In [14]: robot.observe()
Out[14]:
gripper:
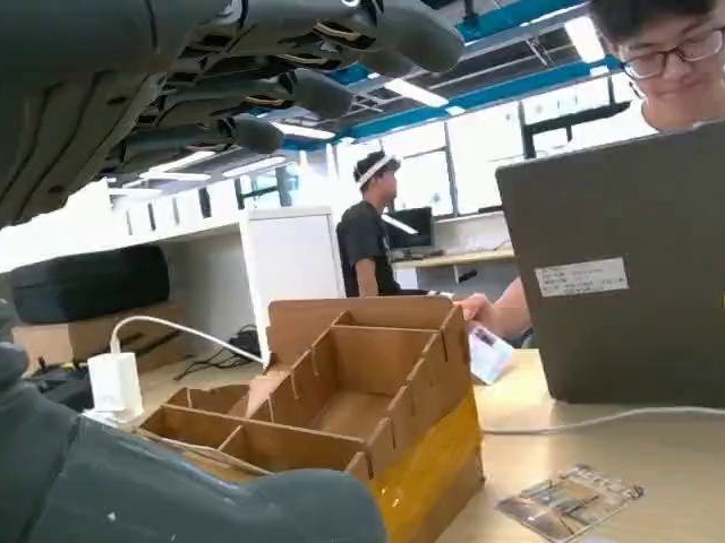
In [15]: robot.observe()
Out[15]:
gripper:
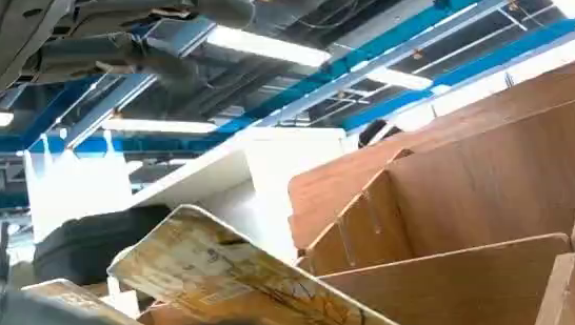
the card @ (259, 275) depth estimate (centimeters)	8.4
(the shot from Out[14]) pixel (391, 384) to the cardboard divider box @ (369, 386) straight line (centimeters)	2.0
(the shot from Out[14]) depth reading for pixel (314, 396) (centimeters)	37.3
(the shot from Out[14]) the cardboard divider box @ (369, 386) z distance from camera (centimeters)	38.4
